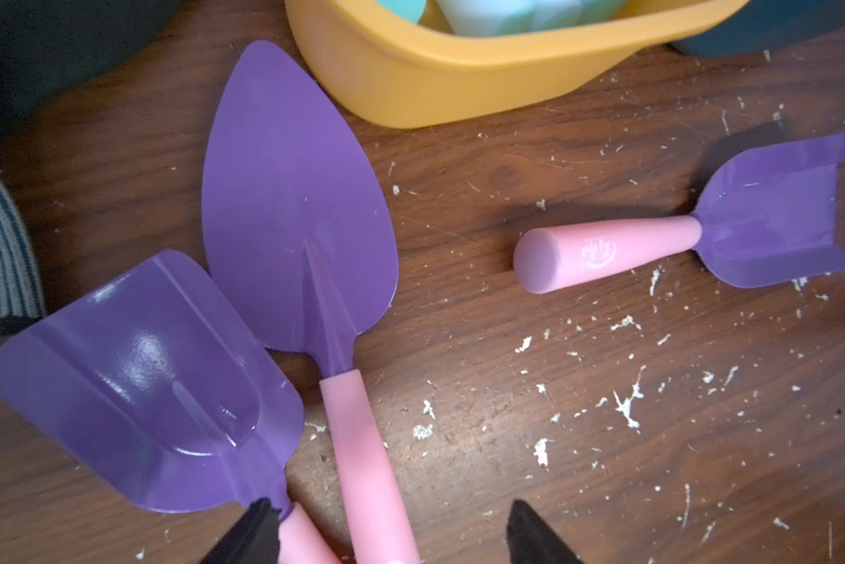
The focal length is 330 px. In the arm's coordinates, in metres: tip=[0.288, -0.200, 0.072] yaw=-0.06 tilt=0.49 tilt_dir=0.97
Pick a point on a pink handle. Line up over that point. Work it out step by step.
Pink handle: at (378, 523)
Where the gripper would land: (365, 454)
Gap right in the image ≈ 0.003 m
Gap up in the image ≈ -0.022 m
Image right, in the arm's axes = (cos(yaw), sin(yaw)) = (cos(-0.06), sin(-0.06)) = (0.998, -0.060)
Image up, in the arm's axes = (-sin(yaw), cos(yaw)) = (0.060, 0.998)
Move = gap right × image right + gap up × image up = 0.003 × (0.998, -0.060) + (-0.022) × (0.060, 0.998) = (0.002, -0.022) m
Goal = tip + move = (0.288, -0.200) + (0.002, -0.022) = (0.290, -0.222) m
Distance to move = √(0.002² + (-0.022)²) = 0.022 m
Already lined up (within 0.02 m)? 0.022 ≥ 0.02, so no
